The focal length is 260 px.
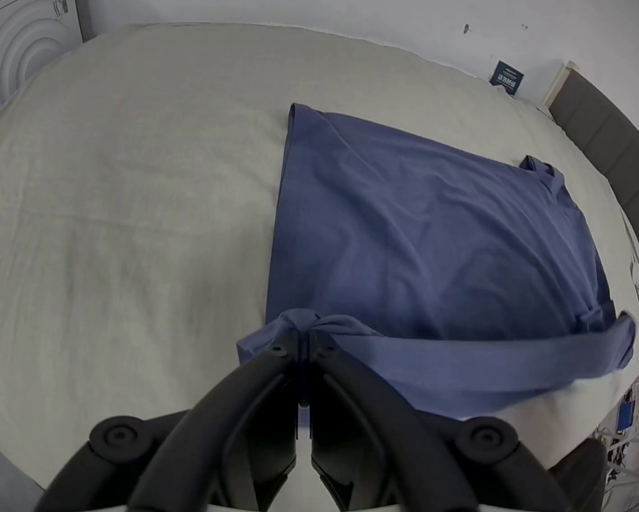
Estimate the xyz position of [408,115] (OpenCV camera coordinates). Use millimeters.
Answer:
(160, -239, 387)

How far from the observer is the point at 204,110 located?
296mm

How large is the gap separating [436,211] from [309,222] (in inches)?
6.21

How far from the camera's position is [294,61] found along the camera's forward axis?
0.42m

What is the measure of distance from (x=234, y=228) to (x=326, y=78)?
36.3 centimetres

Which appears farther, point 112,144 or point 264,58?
point 264,58

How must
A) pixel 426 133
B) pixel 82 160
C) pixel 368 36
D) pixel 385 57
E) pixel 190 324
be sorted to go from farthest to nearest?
1. pixel 368 36
2. pixel 385 57
3. pixel 426 133
4. pixel 82 160
5. pixel 190 324

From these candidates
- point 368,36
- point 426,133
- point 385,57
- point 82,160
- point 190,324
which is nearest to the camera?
point 190,324

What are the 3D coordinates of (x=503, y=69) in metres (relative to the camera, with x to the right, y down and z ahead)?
(0.856, -0.789, 0.743)

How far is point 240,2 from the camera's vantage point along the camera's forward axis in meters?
0.57

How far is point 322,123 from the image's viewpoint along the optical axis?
0.981 ft

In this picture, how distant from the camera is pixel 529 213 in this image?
1.107 feet

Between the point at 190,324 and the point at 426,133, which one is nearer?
the point at 190,324

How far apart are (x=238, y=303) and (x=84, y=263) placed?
161 mm

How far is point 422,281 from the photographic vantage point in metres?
0.24

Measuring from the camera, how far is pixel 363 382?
75 millimetres

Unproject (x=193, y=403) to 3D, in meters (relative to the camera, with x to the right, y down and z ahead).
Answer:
(-0.091, 0.114, 0.159)

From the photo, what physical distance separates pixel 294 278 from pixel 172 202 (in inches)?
5.70

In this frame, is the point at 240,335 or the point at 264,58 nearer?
the point at 240,335

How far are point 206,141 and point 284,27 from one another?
0.66 m

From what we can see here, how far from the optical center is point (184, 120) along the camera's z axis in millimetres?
280

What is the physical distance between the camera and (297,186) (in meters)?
0.26

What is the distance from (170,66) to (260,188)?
386 mm
